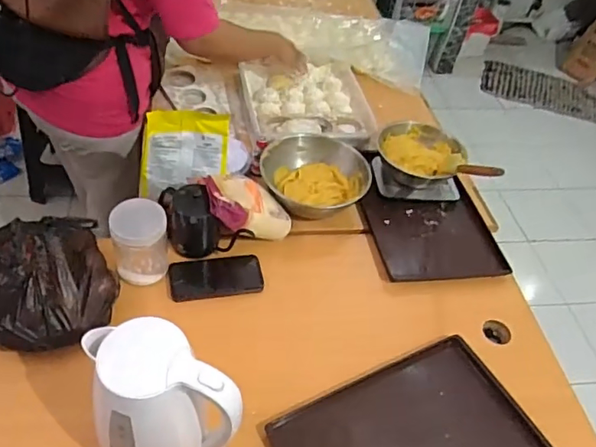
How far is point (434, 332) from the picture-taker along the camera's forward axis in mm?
910

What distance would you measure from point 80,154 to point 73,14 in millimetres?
352

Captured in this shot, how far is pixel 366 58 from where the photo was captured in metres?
1.422

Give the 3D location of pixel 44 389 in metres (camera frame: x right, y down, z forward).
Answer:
(-0.370, 0.242, 0.748)

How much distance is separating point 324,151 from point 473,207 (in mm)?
343

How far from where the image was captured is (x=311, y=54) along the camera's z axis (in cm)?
147.0

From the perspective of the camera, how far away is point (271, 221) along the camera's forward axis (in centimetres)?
95.8

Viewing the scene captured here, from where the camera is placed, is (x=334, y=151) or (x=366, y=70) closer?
(x=334, y=151)

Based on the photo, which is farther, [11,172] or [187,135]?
[11,172]

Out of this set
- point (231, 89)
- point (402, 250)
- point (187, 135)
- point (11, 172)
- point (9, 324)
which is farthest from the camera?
point (11, 172)

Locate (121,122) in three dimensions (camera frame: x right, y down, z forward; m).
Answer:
(-0.401, -0.228, 1.171)

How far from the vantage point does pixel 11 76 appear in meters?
1.019

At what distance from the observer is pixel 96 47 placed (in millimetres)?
1036

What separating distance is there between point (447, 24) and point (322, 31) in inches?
54.30

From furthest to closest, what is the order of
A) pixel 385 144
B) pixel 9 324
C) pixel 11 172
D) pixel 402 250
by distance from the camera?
pixel 11 172 > pixel 385 144 > pixel 402 250 > pixel 9 324

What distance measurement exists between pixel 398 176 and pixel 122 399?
2.409 ft

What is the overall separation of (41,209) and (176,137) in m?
1.249

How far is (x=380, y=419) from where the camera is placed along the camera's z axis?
0.794 meters

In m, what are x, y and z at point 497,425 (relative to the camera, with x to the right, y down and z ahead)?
(0.298, 0.302, 0.813)

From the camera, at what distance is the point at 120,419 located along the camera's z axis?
588 mm

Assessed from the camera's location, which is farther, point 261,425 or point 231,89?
point 231,89

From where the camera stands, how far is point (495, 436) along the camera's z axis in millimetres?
798

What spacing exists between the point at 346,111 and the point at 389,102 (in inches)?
7.18
